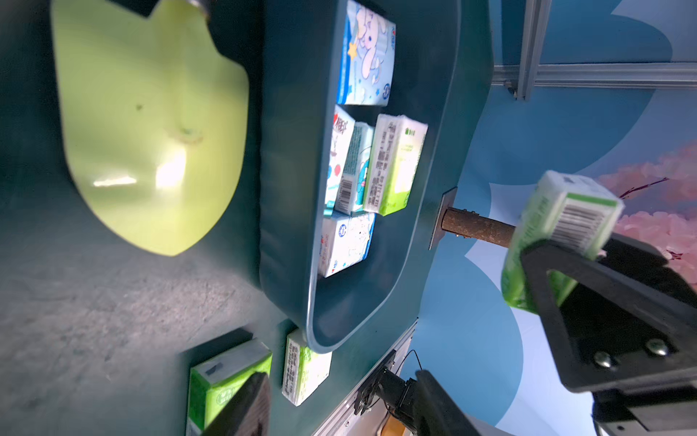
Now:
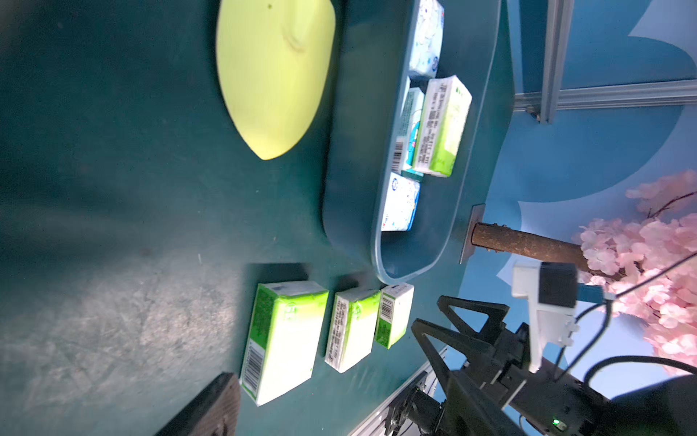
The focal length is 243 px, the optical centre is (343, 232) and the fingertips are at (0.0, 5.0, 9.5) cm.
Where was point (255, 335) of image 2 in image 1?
[194, 416]
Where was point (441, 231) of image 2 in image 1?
[396, 263]
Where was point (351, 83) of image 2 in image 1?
[276, 154]
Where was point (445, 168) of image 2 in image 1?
[396, 208]
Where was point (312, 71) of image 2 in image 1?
[221, 153]
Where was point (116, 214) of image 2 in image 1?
out of view
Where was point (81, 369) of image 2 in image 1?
out of view
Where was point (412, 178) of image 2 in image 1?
[364, 214]
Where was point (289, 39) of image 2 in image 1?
[177, 134]
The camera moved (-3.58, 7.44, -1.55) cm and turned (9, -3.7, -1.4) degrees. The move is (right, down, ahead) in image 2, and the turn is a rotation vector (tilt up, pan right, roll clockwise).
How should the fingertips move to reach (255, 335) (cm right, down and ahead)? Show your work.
In image 1: (194, 416)
Lens distortion: small
Corrected for the turn = (194, 416) rotated by (-9, 3.7, 1.4) degrees = (190, 471)
Disparity in y = 471 - 335 = 136 px
Pixels from centre = 471 - 232 = 239 px
Depth = (focal length * move down - pixels from centre * move ahead) / disparity = (243 * 7.44 - 239 * (-1.55)) / 136 = (1807.92 - (-370.45)) / 136 = 2178.37 / 136 = 16.0 cm
Right of the camera ~ -5.8 cm
Down from the camera ~ 6.3 cm
Offset = (right, down, depth) - fingertips = (-5.8, 6.3, 16.0) - (0.0, 5.0, 9.5) = (-5.8, 1.3, 6.5) cm
Between the fingers? no
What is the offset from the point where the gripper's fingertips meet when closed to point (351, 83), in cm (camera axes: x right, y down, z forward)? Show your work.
In image 1: (276, 154)
Lens distortion: small
Corrected for the turn = (276, 154) rotated by (-9, 3.7, 1.4) degrees = (296, 194)
Disparity in y = 194 - 83 = 111 px
Pixels from centre = 194 - 232 = -38 px
Depth = (focal length * move down - pixels from centre * move ahead) / disparity = (243 * 7.44 - (-38) * (-1.55)) / 111 = (1807.92 - 58.9) / 111 = 1749.02 / 111 = 15.8 cm
Right of the camera ~ 0.5 cm
Down from the camera ~ -9.1 cm
Offset = (right, down, depth) - fingertips = (0.5, -9.1, 15.8) - (0.0, 5.0, 9.5) = (0.5, -14.1, 6.3) cm
Between the fingers? no
